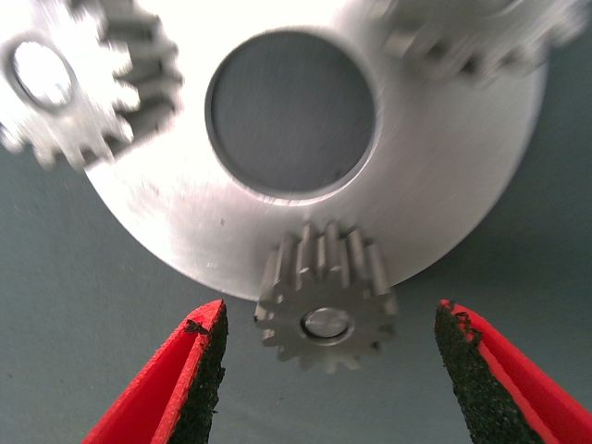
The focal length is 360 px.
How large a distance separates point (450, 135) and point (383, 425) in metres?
0.15

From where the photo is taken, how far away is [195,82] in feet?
0.33

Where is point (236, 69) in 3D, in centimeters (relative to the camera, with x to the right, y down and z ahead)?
(-1.9, -4.3, 10.4)

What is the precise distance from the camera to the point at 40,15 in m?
0.07

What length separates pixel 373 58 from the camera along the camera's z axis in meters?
0.10

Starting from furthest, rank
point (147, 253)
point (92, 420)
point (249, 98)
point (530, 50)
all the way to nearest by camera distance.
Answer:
point (92, 420) > point (147, 253) > point (249, 98) > point (530, 50)

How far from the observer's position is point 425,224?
0.12 meters

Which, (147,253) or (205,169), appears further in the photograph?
(147,253)

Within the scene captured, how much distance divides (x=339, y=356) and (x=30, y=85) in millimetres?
104

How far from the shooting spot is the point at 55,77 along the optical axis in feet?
0.25

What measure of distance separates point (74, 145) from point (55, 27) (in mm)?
25

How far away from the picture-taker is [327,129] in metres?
0.11

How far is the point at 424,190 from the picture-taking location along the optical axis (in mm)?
114

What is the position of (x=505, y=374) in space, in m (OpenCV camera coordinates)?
(0.039, 0.030, 0.067)

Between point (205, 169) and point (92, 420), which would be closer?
point (205, 169)

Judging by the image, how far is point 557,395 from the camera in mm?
60

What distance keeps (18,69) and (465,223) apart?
0.13 m

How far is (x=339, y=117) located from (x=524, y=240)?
8.3 cm

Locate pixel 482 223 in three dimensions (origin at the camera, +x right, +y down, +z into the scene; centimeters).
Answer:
(6.4, 0.2, 12.6)

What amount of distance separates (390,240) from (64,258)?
0.13 m

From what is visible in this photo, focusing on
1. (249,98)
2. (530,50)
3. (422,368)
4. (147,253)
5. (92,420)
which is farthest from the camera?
(92,420)

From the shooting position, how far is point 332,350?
10.4 centimetres
